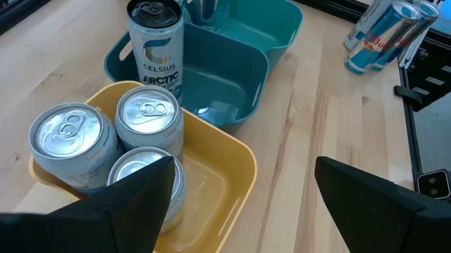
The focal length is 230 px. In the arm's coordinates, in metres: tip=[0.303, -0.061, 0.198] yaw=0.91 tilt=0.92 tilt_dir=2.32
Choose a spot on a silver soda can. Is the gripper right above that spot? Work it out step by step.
Silver soda can: at (156, 20)
Going straight down, the gripper lands at: (202, 229)
Offset right in the picture ≈ -0.073 m
Offset up in the picture ≈ 0.169 m
Picture right, in the arm's axes = (cos(yaw), sin(yaw)) = (cos(0.91), sin(0.91)) = (0.614, 0.790)
Picture up, in the arm's axes = (-sin(yaw), cos(yaw)) = (-0.790, 0.614)
Move = offset right · picture right + offset up · picture up = -0.073 · (0.614, 0.790) + 0.169 · (-0.790, 0.614) = (-0.178, 0.046) m
Target = tip + move = (0.303, -0.061) + (-0.178, 0.046) = (0.125, -0.015) m
Distance to move = √((-0.178)² + 0.046²) = 0.184 m
Lined up (within 0.02 m)? 0.184 ≥ 0.02, so no
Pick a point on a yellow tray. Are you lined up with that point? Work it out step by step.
Yellow tray: at (220, 164)
Going straight down, the gripper lands at: (202, 229)
Offset right in the picture ≈ 0.017 m
Offset up in the picture ≈ 0.079 m
Picture right, in the arm's axes = (cos(yaw), sin(yaw)) = (cos(0.91), sin(0.91)) = (0.614, 0.790)
Picture up, in the arm's axes = (-sin(yaw), cos(yaw)) = (-0.790, 0.614)
Move = offset right · picture right + offset up · picture up = 0.017 · (0.614, 0.790) + 0.079 · (-0.790, 0.614) = (-0.052, 0.062) m
Target = tip + move = (0.303, -0.061) + (-0.052, 0.062) = (0.251, 0.001) m
Distance to move = √((-0.052)² + 0.062²) = 0.081 m
Lined up (within 0.02 m)? 0.081 ≥ 0.02, so no
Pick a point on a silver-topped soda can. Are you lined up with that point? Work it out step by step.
Silver-topped soda can: at (77, 150)
Going straight down, the gripper lands at: (202, 229)
Offset right in the picture ≈ -0.115 m
Offset up in the picture ≈ 0.039 m
Picture right, in the arm's axes = (cos(yaw), sin(yaw)) = (cos(0.91), sin(0.91)) = (0.614, 0.790)
Picture up, in the arm's axes = (-sin(yaw), cos(yaw)) = (-0.790, 0.614)
Move = offset right · picture right + offset up · picture up = -0.115 · (0.614, 0.790) + 0.039 · (-0.790, 0.614) = (-0.101, -0.067) m
Target = tip + move = (0.303, -0.061) + (-0.101, -0.067) = (0.202, -0.128) m
Distance to move = √((-0.101)² + (-0.067)²) = 0.121 m
Lined up (within 0.02 m)? 0.121 ≥ 0.02, so no
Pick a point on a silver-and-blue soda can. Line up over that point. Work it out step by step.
Silver-and-blue soda can: at (399, 17)
Going straight down, the gripper lands at: (202, 229)
Offset right in the picture ≈ 0.295 m
Offset up in the picture ≈ 0.316 m
Picture right, in the arm's axes = (cos(yaw), sin(yaw)) = (cos(0.91), sin(0.91)) = (0.614, 0.790)
Picture up, in the arm's axes = (-sin(yaw), cos(yaw)) = (-0.790, 0.614)
Move = offset right · picture right + offset up · picture up = 0.295 · (0.614, 0.790) + 0.316 · (-0.790, 0.614) = (-0.069, 0.427) m
Target = tip + move = (0.303, -0.061) + (-0.069, 0.427) = (0.234, 0.366) m
Distance to move = √((-0.069)² + 0.427²) = 0.433 m
Lined up before moving (within 0.02 m)? 0.433 ≥ 0.02, so no
